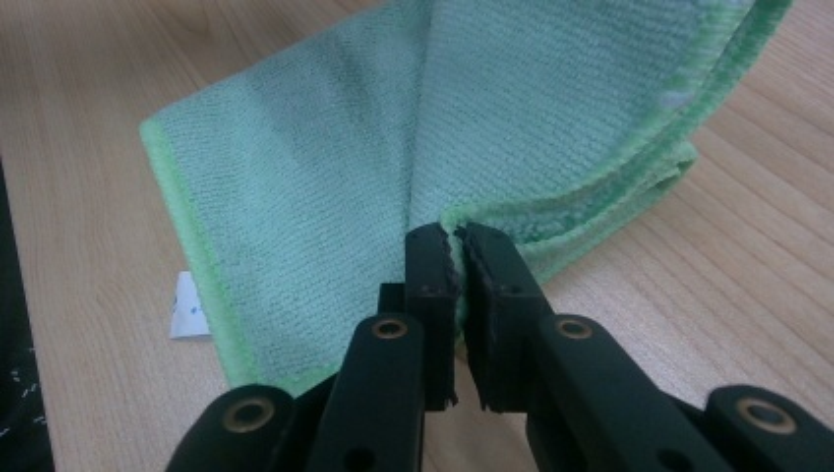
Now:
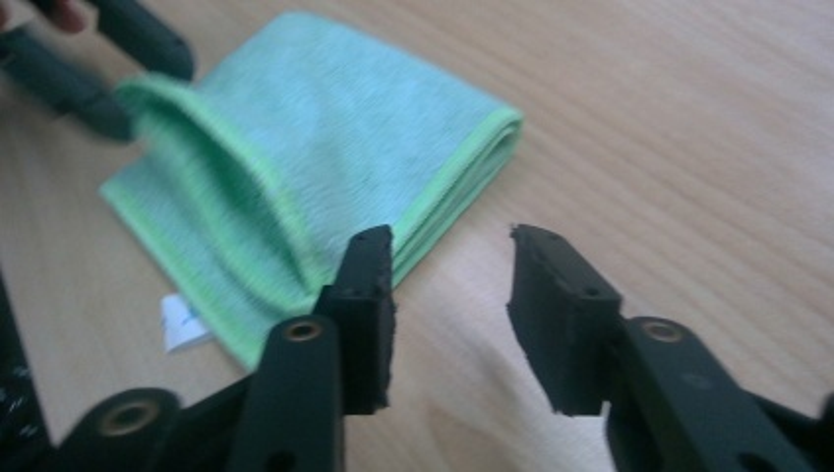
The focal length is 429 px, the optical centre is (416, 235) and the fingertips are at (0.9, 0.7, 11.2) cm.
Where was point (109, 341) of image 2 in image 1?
[121, 336]
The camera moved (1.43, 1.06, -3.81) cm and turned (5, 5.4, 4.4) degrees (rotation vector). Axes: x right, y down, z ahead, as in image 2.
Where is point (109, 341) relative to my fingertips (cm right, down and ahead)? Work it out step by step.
In image 1: (121, 336)
Lens distortion: small
Corrected for the turn = (121, 336) rotated by (-5, -5.4, -4.4) degrees = (59, 412)
Disparity in y = 412 - 341 = 71 px
Pixels from centre = 412 - 235 = 177 px
Depth = (focal length * move down - pixels from centre * move ahead) / disparity = (429 * 1.06 - 177 * (-3.81)) / 71 = (454.74 - (-674.37)) / 71 = 1129.11 / 71 = 15.9 cm
Right of the camera = (x - centre x) * depth / focal length = (109 - 416) * 15.9 / 429 = -11.4 cm
Down from the camera = (y - centre y) * depth / focal length = (341 - 235) * 15.9 / 429 = 3.9 cm
From the fingertips = (right, down, depth) - fingertips = (-11.4, 3.9, 15.9) - (0.9, 0.7, 11.2) = (-12.3, 3.2, 4.7) cm
Would closing now pinch that exact spot? no
